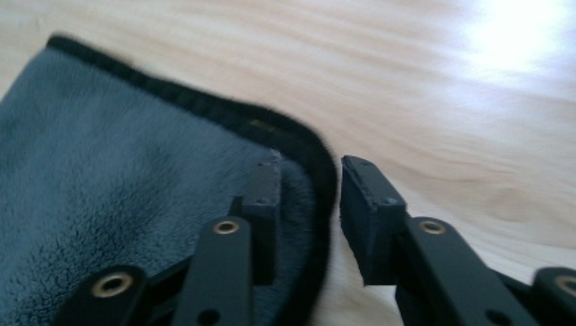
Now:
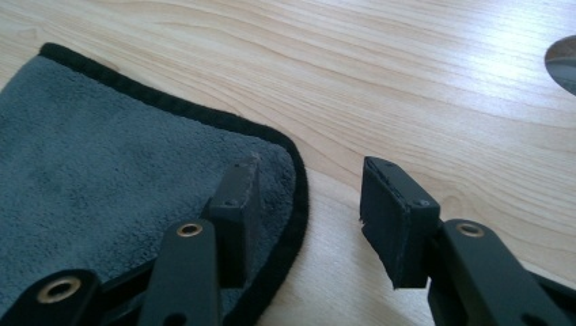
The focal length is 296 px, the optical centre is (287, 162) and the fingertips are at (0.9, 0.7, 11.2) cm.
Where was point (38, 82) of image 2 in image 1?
[48, 77]
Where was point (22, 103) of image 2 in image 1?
[32, 101]
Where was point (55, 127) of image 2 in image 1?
[67, 124]
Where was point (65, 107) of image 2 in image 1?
[78, 104]
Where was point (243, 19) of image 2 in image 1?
[263, 1]
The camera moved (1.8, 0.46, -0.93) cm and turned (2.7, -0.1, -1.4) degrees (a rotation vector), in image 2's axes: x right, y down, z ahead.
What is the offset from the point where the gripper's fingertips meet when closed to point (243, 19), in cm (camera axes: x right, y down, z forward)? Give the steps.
Match in image 1: (263, 1)
Lens distortion: small
With the camera's turn undone = (263, 1) rotated by (-2.7, 0.1, 1.4) degrees = (268, 18)
Disparity in x = 268 - 243 = 25 px
Pixels from centre = 268 - 287 = -19 px
Depth = (focal length × move right - pixels from centre × move ahead) / disparity = (296 × 1.8 - (-19) × (-0.93)) / 25 = (532.8 - 17.67) / 25 = 515.13 / 25 = 20.6 cm
Right of the camera = (x - centre x) × depth / focal length = (243 - 287) × 20.6 / 296 = -3.1 cm
Down from the camera = (y - centre y) × depth / focal length = (19 - 162) × 20.6 / 296 = -10.0 cm
From the fingertips = (right, down, depth) - fingertips = (-3.1, -10.0, 20.6) - (0.9, 0.7, 11.2) = (-4.0, -10.7, 9.4) cm
Between the fingers? no
